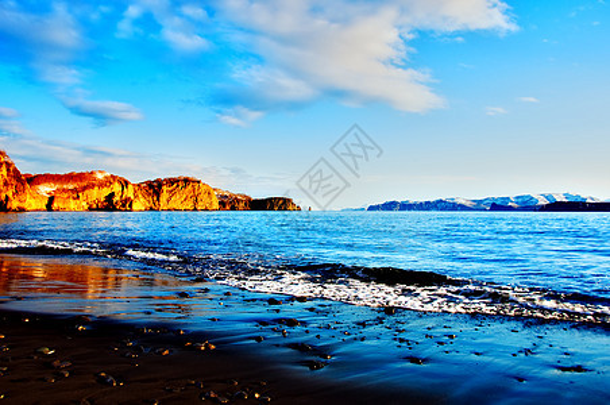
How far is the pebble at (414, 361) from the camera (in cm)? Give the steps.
Endpoints: (405, 358), (423, 362)
Physical size ≈ 31.9 cm
Apparent size = √((423 − 405)² + (362 − 358)²) = 18 px
Focal length ≈ 350 px
Depth = focal length × physical size ÷ apparent size = 350 × 31.9 ÷ 18 = 620.3 cm
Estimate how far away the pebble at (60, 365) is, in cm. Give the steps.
Endpoints: (51, 363), (70, 366)
Physical size ≈ 28.2 cm
Apparent size = √((70 − 51)² + (366 − 363)²) = 19 px
Depth = focal length × physical size ÷ apparent size = 350 × 28.2 ÷ 19 = 519.5 cm
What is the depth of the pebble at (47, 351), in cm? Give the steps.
Endpoints: (38, 348), (54, 353)
Physical size ≈ 27.6 cm
Apparent size = √((54 − 38)² + (353 − 348)²) = 17 px
Depth = focal length × physical size ÷ apparent size = 350 × 27.6 ÷ 17 = 568.2 cm
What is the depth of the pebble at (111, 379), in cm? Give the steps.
Endpoints: (97, 374), (121, 385)
Physical size ≈ 34.7 cm
Apparent size = √((121 − 97)² + (385 − 374)²) = 26 px
Depth = focal length × physical size ÷ apparent size = 350 × 34.7 ÷ 26 = 467.1 cm
